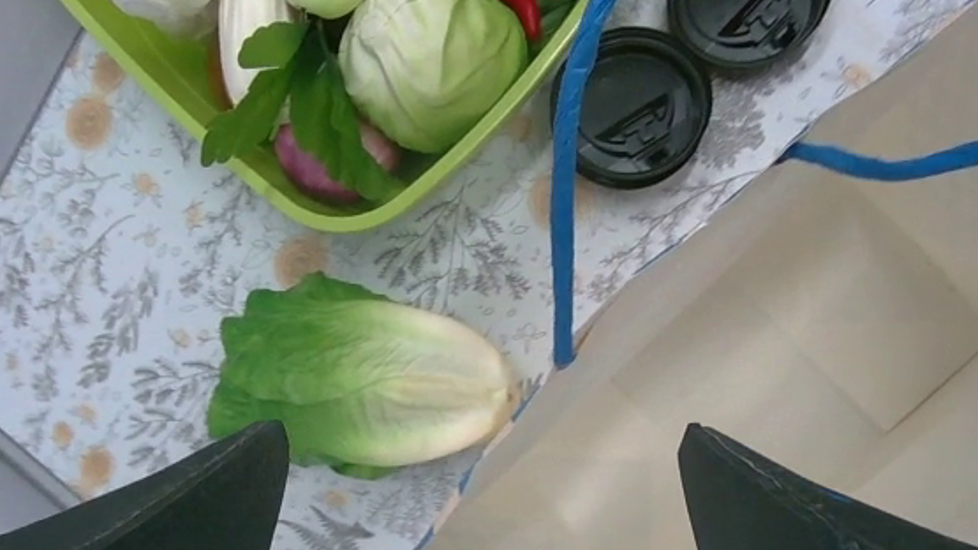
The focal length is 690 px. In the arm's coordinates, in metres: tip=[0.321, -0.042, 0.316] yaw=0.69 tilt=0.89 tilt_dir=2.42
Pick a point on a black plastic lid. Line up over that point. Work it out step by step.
Black plastic lid: at (647, 99)
Spot straight below the gripper: (581, 384)
Gap right in the picture ≈ 0.040 m
Gap up in the picture ≈ 0.169 m
Picture right, in the arm's axes = (cos(yaw), sin(yaw)) = (cos(0.69), sin(0.69)) = (0.771, 0.637)
Picture up, in the arm's axes = (-sin(yaw), cos(yaw)) = (-0.637, 0.771)
Move = gap right × picture right + gap up × picture up = 0.040 × (0.771, 0.637) + 0.169 × (-0.637, 0.771) = (-0.077, 0.156) m
New position = tip + move = (0.321, -0.042) + (-0.077, 0.156) = (0.244, 0.114) m
Length of the move = √((-0.077)² + 0.156²) = 0.174 m
Already lined up (within 0.02 m)? 0.174 ≥ 0.02, so no
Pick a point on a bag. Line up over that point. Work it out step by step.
Bag: at (862, 328)
Spot straight below the gripper: (581, 384)
Gap right in the picture ≈ 0.166 m
Gap up in the picture ≈ 0.035 m
Picture right, in the arm's axes = (cos(yaw), sin(yaw)) = (cos(0.69), sin(0.69)) = (0.771, 0.637)
Picture up, in the arm's axes = (-sin(yaw), cos(yaw)) = (-0.637, 0.771)
Move = gap right × picture right + gap up × picture up = 0.166 × (0.771, 0.637) + 0.035 × (-0.637, 0.771) = (0.106, 0.133) m
New position = tip + move = (0.321, -0.042) + (0.106, 0.133) = (0.427, 0.091) m
Length of the move = √(0.106² + 0.133²) = 0.170 m
Already lined up (within 0.02 m)? 0.170 ≥ 0.02, so no
